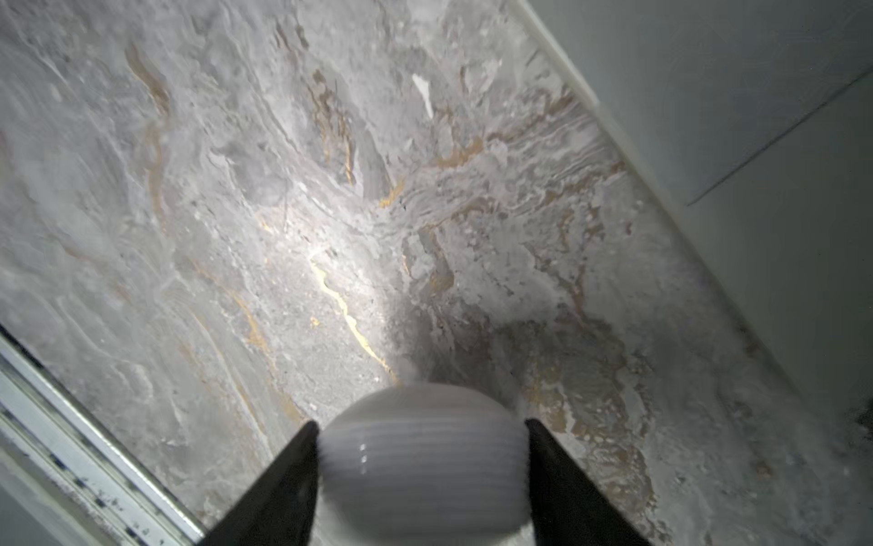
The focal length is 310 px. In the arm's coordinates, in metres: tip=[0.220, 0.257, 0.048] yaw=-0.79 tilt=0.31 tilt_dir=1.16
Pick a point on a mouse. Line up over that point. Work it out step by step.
Mouse: pixel (422, 463)
Where the gripper would land: (425, 442)
Gap right in the image ~ 0.001 m
Gap up in the image ~ 0.013 m (measured in the arm's xy plane; from this camera angle, the point appears below the landing spot)
Image right, in the arm's axes = (cos(yaw), sin(yaw)) = (cos(-0.79), sin(-0.79)) = (0.704, -0.710)
Image up, in the arm's axes = (-sin(yaw), cos(yaw)) = (0.710, 0.704)
Move = gap right * image right + gap up * image up = 0.001 * (0.704, -0.710) + 0.013 * (0.710, 0.704) = (0.010, 0.008) m
Target = tip + move = (0.220, 0.257) + (0.010, 0.008) = (0.230, 0.265) m
Distance to move = sqrt(0.010**2 + 0.008**2) = 0.013 m
Already lined up (within 0.02 m)? 0.013 < 0.02, so yes
